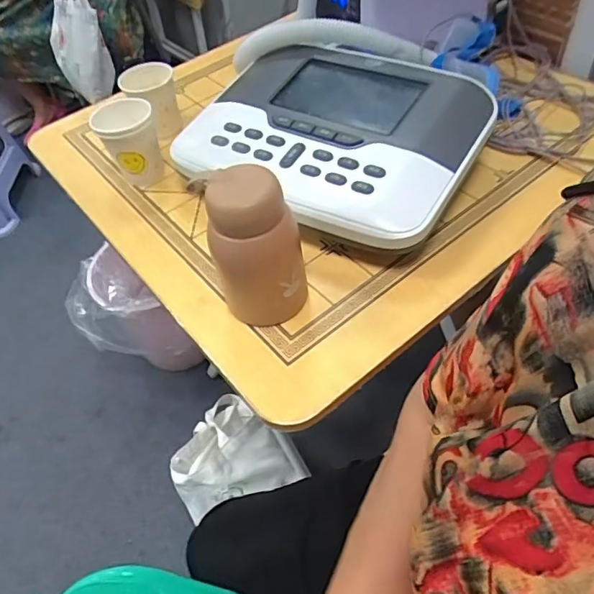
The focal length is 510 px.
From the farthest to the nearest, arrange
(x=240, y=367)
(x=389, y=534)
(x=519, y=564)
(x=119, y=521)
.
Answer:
(x=119, y=521)
(x=240, y=367)
(x=389, y=534)
(x=519, y=564)

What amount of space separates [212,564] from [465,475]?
423mm

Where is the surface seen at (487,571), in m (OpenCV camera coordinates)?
(0.092, 0.132, 0.248)

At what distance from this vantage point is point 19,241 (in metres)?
1.68

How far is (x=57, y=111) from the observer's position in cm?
185.8

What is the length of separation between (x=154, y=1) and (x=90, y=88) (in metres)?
0.41

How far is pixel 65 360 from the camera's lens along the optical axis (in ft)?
4.50

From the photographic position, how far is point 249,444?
35.41 inches

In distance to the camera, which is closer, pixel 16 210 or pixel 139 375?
pixel 139 375

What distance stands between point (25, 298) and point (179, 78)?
109.0 cm

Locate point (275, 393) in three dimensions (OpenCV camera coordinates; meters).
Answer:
(-0.017, 0.079, 0.422)

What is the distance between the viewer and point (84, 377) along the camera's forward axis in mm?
1322

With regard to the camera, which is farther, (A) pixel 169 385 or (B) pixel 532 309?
(A) pixel 169 385

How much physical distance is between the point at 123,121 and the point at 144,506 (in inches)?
33.26

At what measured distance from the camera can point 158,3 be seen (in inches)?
65.75

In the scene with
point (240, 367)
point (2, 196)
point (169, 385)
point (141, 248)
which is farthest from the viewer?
point (2, 196)

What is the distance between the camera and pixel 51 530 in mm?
1085

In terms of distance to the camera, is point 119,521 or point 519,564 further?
point 119,521

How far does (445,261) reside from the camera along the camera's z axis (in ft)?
1.61

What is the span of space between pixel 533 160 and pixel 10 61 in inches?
64.48

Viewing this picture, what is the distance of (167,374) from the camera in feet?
4.15

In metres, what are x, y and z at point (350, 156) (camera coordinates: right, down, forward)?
(0.052, -0.136, 0.497)

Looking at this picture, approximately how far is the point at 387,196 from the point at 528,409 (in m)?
0.27
